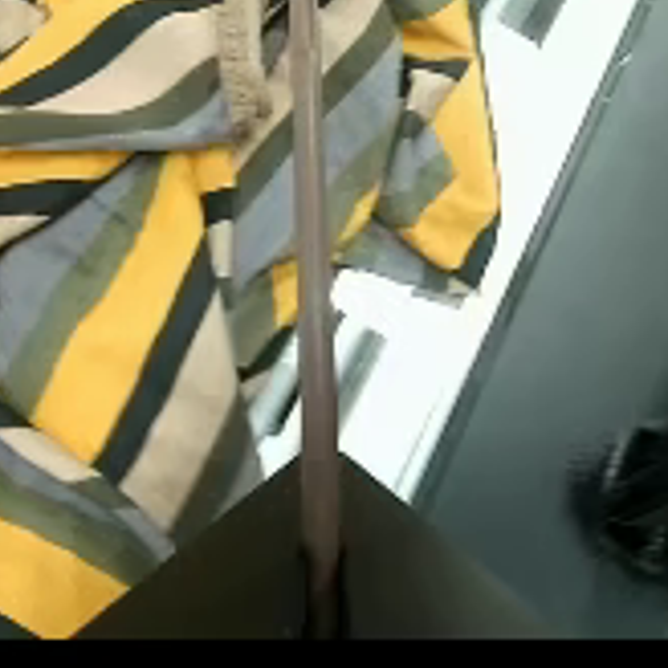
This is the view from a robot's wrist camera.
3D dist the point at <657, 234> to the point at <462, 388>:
15.6 centimetres
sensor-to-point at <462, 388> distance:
45.2 centimetres
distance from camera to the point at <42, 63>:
40.3 centimetres
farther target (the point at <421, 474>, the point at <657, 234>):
The point at <657, 234>
